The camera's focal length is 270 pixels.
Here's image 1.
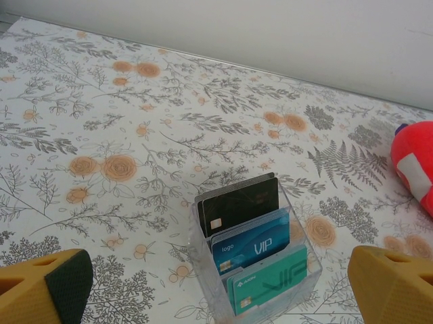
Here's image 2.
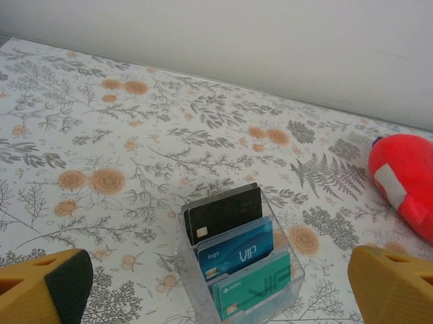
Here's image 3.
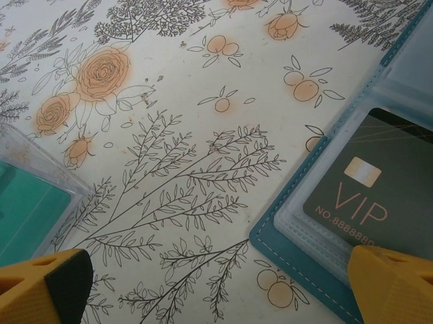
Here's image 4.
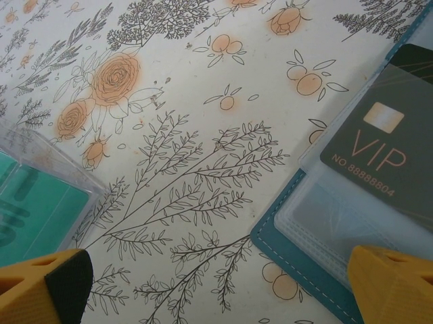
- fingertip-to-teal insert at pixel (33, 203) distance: 11 centimeters.
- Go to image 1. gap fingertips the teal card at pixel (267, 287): 18 centimeters.
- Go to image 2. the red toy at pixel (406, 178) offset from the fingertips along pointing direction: 27 centimeters.
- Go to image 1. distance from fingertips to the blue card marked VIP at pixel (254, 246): 17 centimeters.
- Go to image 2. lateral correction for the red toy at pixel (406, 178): Right.
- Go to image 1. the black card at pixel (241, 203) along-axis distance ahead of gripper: 15 centimeters.
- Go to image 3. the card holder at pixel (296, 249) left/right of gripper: Right.
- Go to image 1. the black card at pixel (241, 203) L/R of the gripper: Right.
